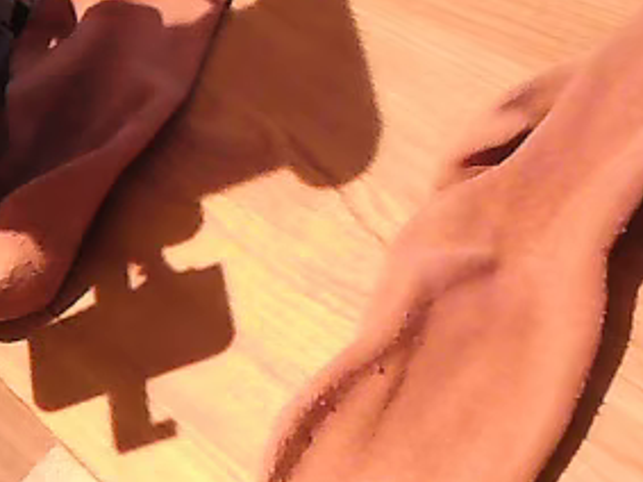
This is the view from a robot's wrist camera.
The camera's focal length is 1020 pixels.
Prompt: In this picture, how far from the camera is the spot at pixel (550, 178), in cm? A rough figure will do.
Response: I'd estimate 28 centimetres.

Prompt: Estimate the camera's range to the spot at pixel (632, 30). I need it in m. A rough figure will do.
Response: Somewhere near 0.30 metres.

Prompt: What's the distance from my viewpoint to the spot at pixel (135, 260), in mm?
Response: About 323 millimetres from the camera.

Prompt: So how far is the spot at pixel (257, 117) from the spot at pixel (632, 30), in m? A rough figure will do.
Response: About 0.11 metres.

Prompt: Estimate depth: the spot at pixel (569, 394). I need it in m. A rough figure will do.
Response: The camera is 0.25 metres from the spot at pixel (569, 394).

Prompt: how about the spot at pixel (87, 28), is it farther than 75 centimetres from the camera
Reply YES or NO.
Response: NO

